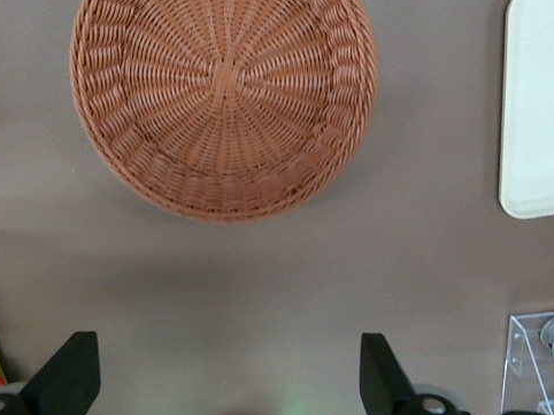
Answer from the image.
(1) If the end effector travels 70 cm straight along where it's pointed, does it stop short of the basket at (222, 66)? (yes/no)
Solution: no
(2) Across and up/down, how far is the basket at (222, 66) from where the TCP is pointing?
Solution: 3.1 cm to the left, 13.6 cm up
